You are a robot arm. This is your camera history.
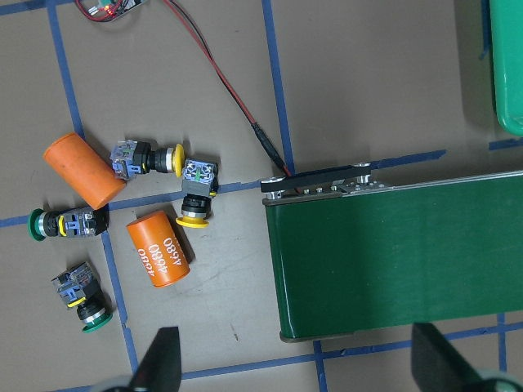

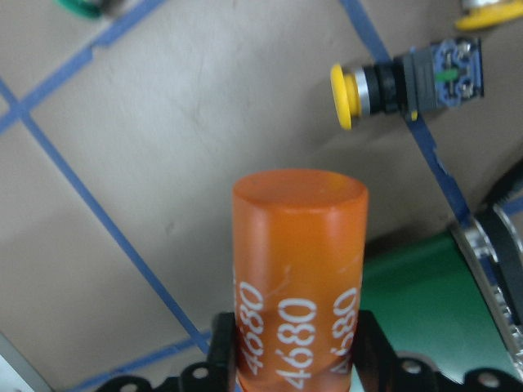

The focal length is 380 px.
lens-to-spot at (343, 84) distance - 21 cm
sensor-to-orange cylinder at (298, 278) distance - 11 cm
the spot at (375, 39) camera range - 23 cm
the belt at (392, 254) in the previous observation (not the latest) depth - 40 cm
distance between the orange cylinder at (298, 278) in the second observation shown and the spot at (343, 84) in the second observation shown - 14 cm
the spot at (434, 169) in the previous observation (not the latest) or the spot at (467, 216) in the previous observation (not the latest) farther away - the spot at (434, 169) in the previous observation (not the latest)
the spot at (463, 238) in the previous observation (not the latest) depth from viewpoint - 40 cm
